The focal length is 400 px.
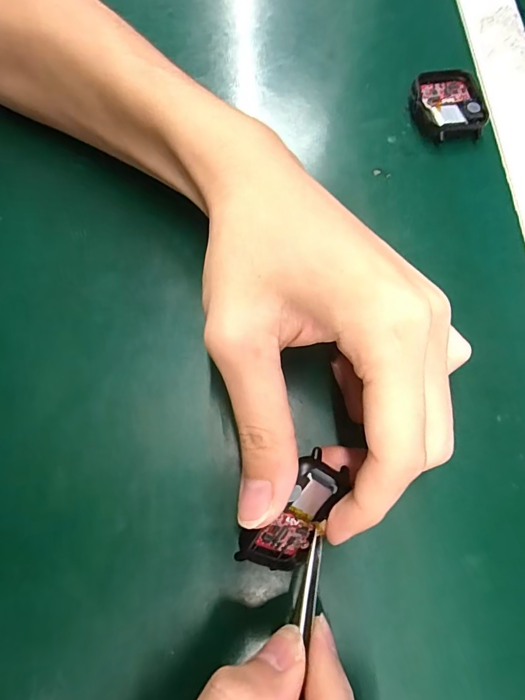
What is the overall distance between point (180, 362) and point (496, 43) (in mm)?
293

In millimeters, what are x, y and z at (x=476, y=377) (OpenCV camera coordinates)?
(102, 13, 194)

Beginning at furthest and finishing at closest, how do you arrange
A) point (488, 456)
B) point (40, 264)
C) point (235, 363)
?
point (40, 264), point (488, 456), point (235, 363)

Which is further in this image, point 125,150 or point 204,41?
point 204,41

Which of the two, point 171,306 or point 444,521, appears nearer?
point 444,521

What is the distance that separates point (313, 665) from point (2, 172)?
0.273 meters

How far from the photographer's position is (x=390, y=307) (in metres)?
0.124

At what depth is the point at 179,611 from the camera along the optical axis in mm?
160

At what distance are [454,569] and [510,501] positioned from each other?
0.127 feet

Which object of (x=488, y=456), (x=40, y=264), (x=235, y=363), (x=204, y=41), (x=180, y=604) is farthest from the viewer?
(x=204, y=41)

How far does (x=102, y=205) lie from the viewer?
0.217 m

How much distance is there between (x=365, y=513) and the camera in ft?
0.473

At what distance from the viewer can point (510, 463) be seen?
0.597 feet

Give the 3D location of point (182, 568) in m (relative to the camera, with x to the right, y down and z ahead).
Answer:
(-0.033, 0.090, 0.166)

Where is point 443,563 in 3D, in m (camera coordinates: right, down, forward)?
(0.076, 0.089, 0.169)

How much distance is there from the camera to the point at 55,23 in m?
0.174

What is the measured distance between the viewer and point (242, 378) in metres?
0.139

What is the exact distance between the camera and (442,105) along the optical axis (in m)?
0.239

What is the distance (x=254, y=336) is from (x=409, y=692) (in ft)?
0.485

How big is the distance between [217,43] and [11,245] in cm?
18.1

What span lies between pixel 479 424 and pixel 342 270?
0.111 metres

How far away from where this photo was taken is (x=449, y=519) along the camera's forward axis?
0.175 meters

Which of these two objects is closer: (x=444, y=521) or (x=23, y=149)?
(x=444, y=521)
